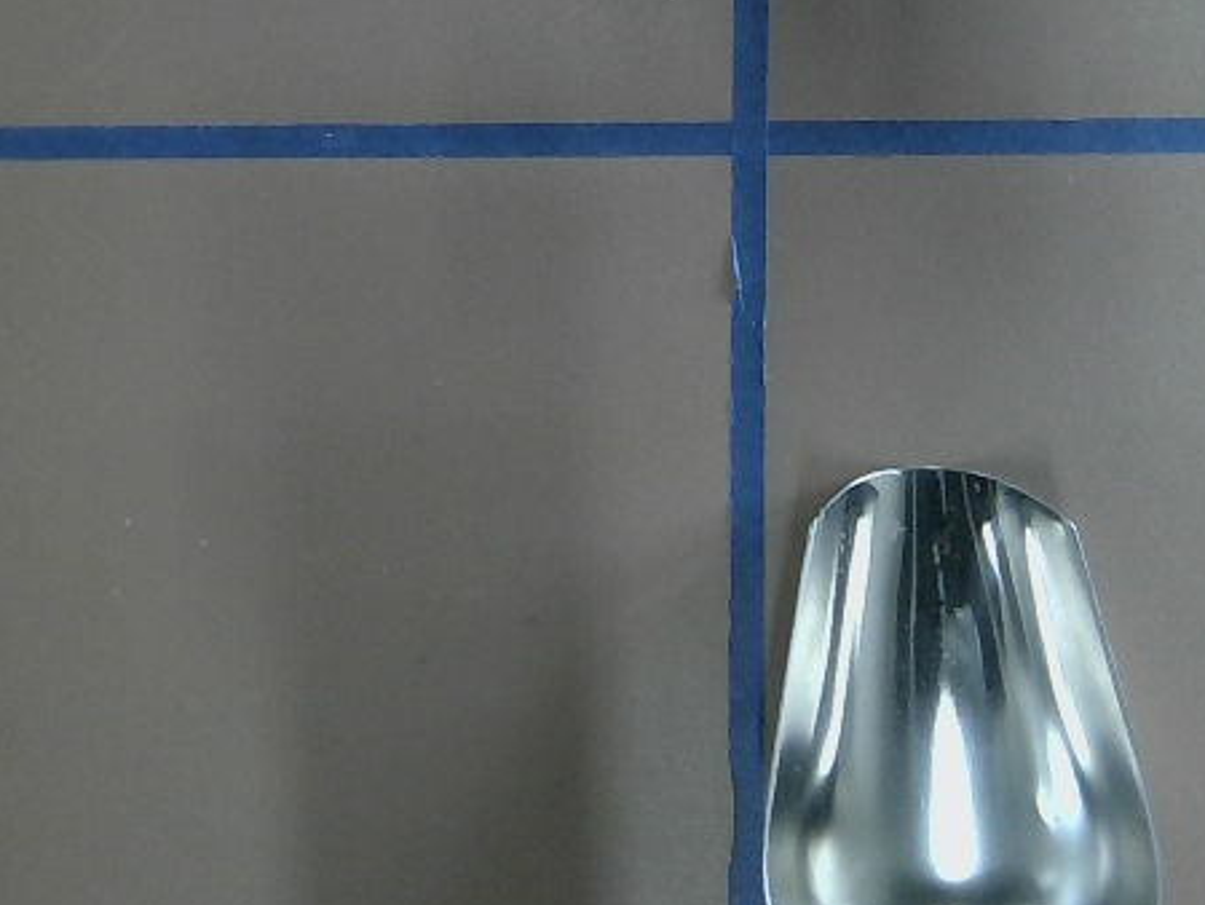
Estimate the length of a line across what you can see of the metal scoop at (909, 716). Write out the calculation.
Actual span ≈ 9.2 cm
Opposite edges: (777, 716), (1126, 716)
Span in pixels = 1126 - 777 = 349 px
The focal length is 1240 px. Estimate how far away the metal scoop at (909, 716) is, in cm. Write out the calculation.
Distance from the camera = focal length * actual span / span in pixels = 1240 * 9.2 / 349 = 32.7 cm
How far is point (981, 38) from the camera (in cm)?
35.6
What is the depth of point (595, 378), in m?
0.358
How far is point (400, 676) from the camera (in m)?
0.357
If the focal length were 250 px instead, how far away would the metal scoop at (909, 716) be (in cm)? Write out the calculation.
Distance from the camera = focal length * actual span / span in pixels = 250 * 9.2 / 349 = 6.6 cm
